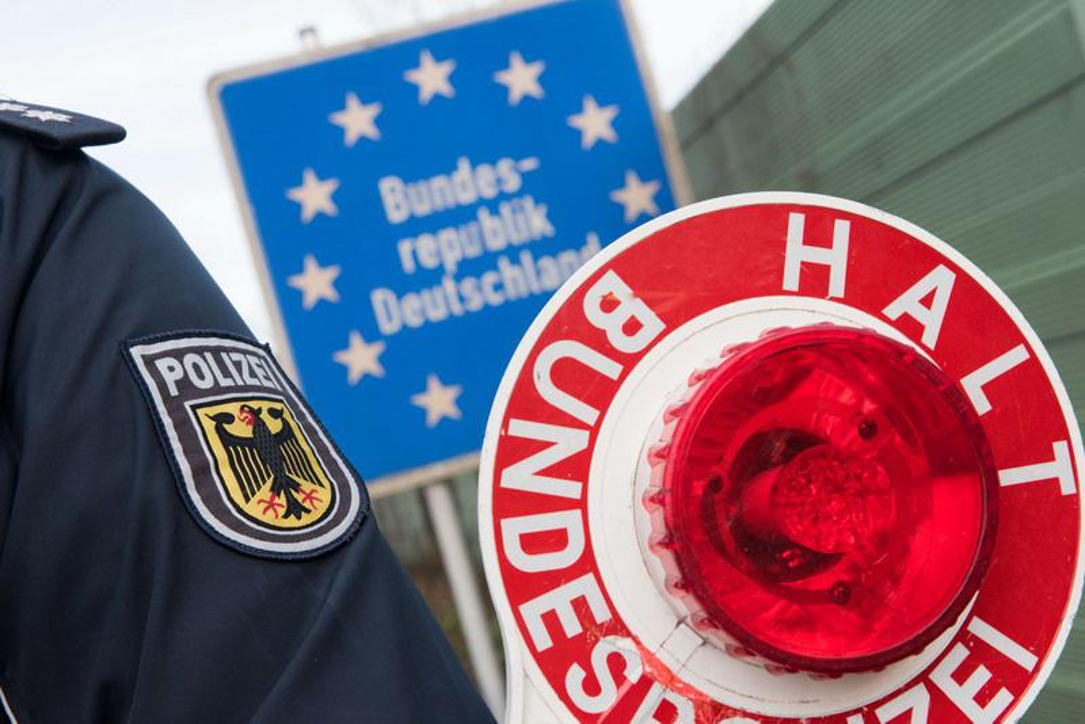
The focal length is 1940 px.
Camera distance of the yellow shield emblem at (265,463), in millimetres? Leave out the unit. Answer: 614
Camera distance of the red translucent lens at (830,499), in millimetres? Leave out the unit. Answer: 533
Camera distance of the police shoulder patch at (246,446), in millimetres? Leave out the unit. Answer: 614
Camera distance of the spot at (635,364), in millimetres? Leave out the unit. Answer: 565
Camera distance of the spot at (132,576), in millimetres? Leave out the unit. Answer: 582
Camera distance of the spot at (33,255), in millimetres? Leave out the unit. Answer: 618
